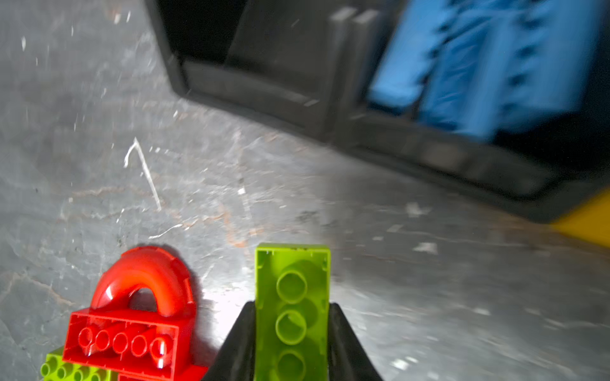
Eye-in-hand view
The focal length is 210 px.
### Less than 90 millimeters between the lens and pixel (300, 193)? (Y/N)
N

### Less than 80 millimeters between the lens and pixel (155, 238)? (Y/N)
N

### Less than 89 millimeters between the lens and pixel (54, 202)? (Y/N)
N

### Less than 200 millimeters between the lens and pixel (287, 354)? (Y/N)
Y

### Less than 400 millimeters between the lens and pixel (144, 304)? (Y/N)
Y

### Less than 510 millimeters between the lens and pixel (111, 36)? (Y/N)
Y

